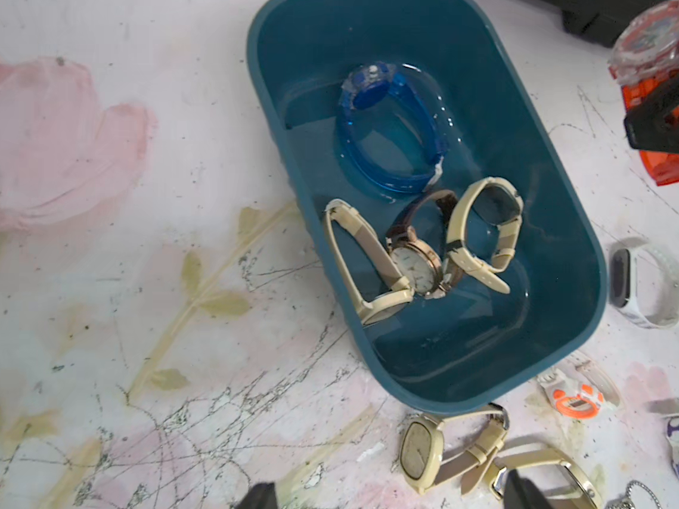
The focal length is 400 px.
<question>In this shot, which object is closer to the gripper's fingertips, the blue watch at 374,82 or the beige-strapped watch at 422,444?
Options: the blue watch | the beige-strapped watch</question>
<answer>the beige-strapped watch</answer>
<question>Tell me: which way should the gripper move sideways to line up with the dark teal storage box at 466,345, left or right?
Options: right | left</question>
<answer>right</answer>
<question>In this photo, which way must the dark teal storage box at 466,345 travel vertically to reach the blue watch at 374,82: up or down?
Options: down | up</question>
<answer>up</answer>
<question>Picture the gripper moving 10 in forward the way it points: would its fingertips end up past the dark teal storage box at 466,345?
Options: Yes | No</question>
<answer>Yes</answer>
